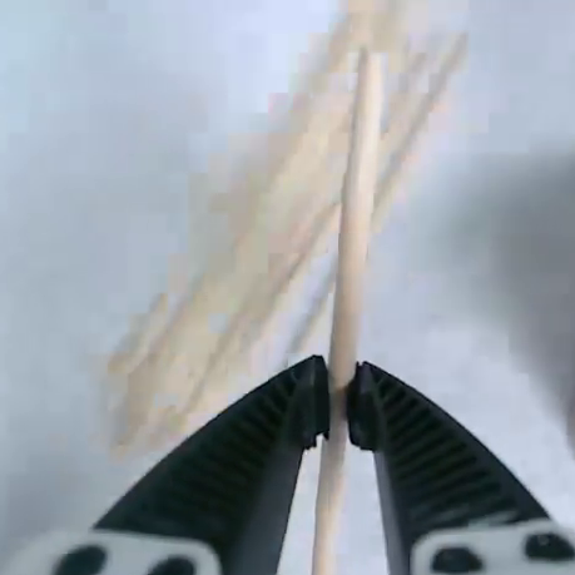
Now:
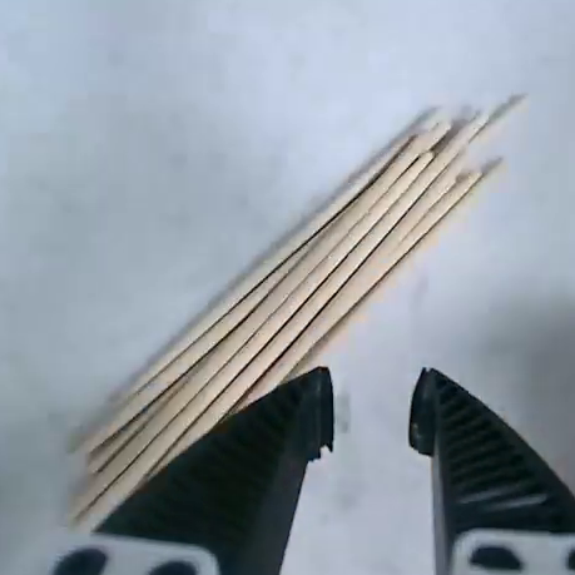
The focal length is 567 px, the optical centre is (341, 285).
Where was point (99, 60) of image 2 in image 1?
[61, 54]
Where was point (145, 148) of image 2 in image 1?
[115, 124]
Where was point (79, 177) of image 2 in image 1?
[62, 160]
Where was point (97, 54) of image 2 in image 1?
[58, 49]
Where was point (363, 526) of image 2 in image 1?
hidden
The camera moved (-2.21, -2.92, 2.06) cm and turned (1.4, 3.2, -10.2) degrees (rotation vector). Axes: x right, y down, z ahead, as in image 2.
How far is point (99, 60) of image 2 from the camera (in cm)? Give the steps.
Match in image 1: (61, 54)
Lens distortion: small
Corrected for the turn = (61, 54) rotated by (-1.4, -3.2, 10.2) degrees = (69, 15)
Parallax in y = 15 − 60 = -45 px
Pixels from centre = 15 − 285 = -270 px
Depth = (focal length × move down − pixels from centre × move ahead) / parallax = (567 × (-2.92) − (-270) × 2.06) / (-45) = (-1655.64 − (-556.2)) / (-45) = -1099.44 / (-45) = 24.4 cm
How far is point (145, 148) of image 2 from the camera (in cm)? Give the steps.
Match in image 1: (115, 124)
Lens distortion: small
Corrected for the turn = (115, 124) rotated by (-1.4, -3.2, 10.2) degrees = (111, 95)
Parallax in y = 95 − 148 = -53 px
Pixels from centre = 95 − 285 = -190 px
Depth = (focal length × move down − pixels from centre × move ahead) / parallax = (567 × (-2.92) − (-190) × 2.06) / (-53) = (-1655.64 − (-391.4)) / (-53) = -1264.24 / (-53) = 23.9 cm
